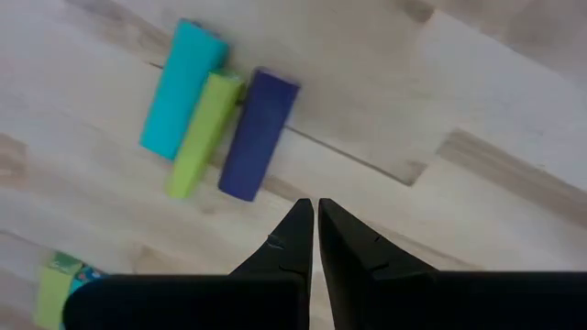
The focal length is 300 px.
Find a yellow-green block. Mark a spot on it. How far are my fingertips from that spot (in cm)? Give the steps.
Where the fingertips would meet: pixel (320, 213), depth ≈ 10.9 cm
Yellow-green block: pixel (215, 106), depth ≈ 15.1 cm
Forward = object depth - fingertip depth = 15.1 - 10.9 = 4.2 cm
Right of the fingertips ≈ -4.9 cm
Down from the fingertips ≈ -4.6 cm
Distance = √(forward² + right² + down²) = √(4.2² + (-4.9)² + (-4.6)²) = 7.9 cm
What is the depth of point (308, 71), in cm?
16.1
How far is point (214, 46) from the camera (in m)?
0.15
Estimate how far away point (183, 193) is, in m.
0.17
